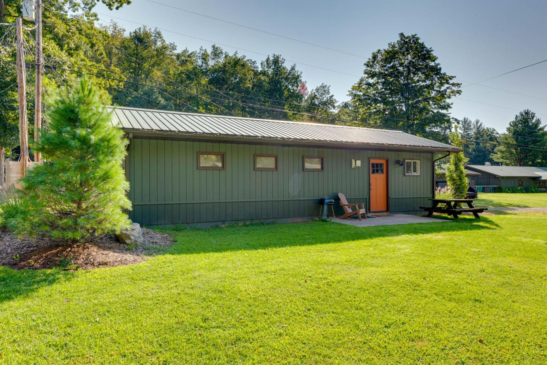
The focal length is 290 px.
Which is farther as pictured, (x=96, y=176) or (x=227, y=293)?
(x=96, y=176)

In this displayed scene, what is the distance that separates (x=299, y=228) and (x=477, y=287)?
4.24 metres

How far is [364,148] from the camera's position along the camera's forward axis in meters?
9.59

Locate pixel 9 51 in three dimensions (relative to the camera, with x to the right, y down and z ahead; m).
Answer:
(-9.23, -4.58, 10.30)

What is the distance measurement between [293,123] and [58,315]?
9.39 m

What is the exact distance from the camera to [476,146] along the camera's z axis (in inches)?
2244

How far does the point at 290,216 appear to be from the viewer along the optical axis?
866 cm

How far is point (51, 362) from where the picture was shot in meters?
2.02

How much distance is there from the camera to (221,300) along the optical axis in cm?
296

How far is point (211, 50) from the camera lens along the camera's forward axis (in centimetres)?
2881

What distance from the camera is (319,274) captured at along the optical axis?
3.79 m

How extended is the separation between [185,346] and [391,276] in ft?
8.73

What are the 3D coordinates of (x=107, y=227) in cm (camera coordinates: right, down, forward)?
(-241, 66, 429)

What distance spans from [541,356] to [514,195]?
2790 centimetres

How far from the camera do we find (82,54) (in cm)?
1408

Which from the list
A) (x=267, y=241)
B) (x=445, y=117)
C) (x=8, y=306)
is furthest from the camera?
(x=445, y=117)

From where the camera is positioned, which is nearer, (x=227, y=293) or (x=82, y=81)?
(x=227, y=293)

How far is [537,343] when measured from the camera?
2.31 meters

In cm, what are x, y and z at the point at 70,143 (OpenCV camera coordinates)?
(-270, -51, 393)

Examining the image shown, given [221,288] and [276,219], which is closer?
[221,288]

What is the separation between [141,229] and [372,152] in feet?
24.5

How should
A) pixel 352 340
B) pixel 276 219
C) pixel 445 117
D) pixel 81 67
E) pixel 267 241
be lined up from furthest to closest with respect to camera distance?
1. pixel 445 117
2. pixel 81 67
3. pixel 276 219
4. pixel 267 241
5. pixel 352 340

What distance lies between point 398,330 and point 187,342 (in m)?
1.71
